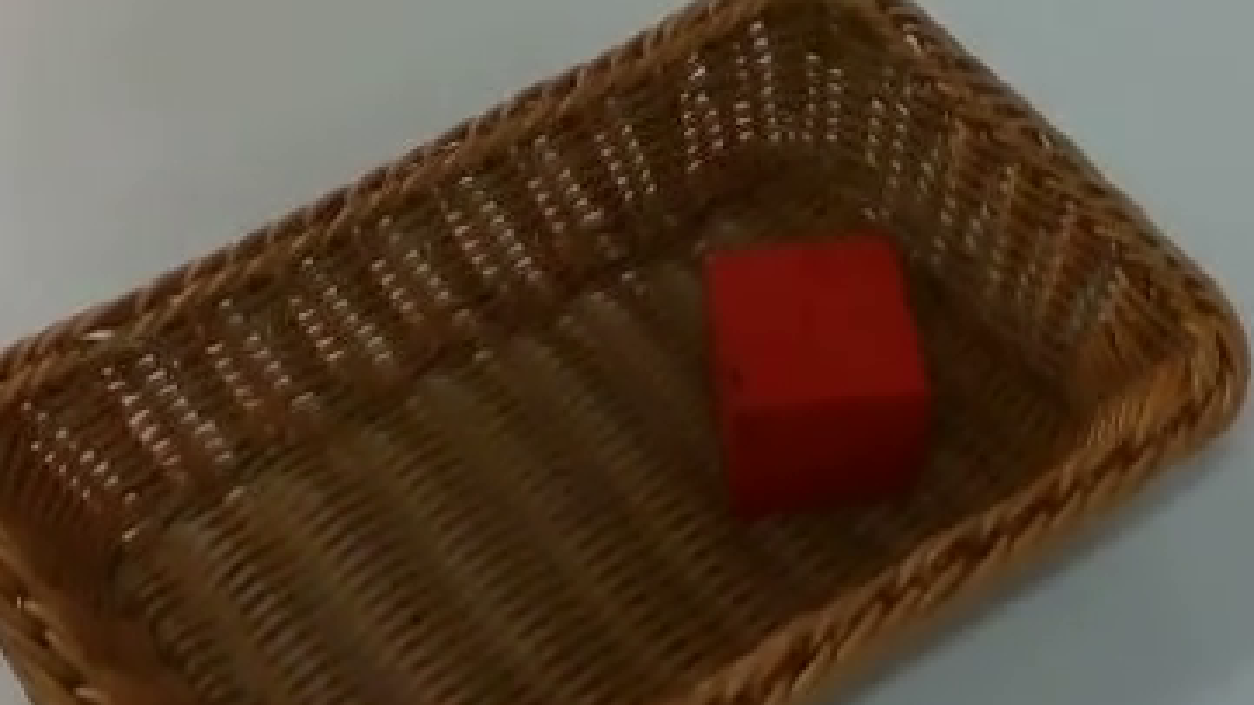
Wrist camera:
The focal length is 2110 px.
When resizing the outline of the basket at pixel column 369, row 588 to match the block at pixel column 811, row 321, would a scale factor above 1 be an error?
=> yes
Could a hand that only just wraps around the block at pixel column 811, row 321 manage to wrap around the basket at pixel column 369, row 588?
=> no
